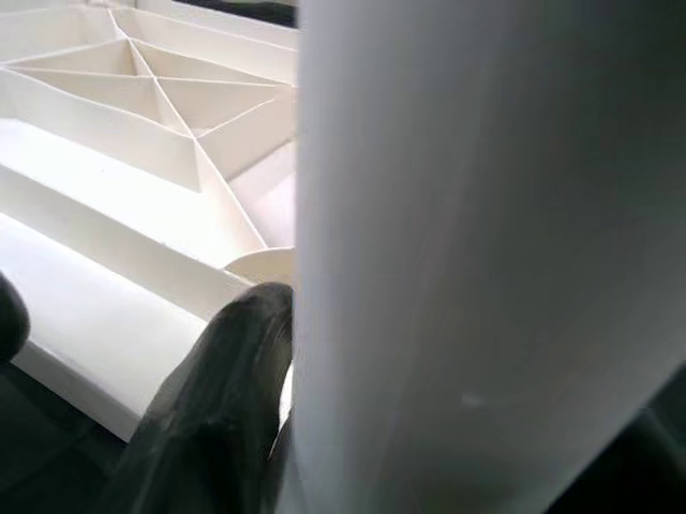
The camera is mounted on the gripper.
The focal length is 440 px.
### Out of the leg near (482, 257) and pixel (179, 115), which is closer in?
leg near (482, 257)

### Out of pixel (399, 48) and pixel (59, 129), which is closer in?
pixel (399, 48)

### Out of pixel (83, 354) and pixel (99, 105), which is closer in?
pixel (83, 354)

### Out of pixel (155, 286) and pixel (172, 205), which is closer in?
pixel (155, 286)

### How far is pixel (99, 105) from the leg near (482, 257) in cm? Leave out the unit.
24.4

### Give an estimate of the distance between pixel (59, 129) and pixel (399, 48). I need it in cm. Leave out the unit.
26.0

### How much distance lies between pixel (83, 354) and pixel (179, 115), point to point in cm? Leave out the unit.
17.3

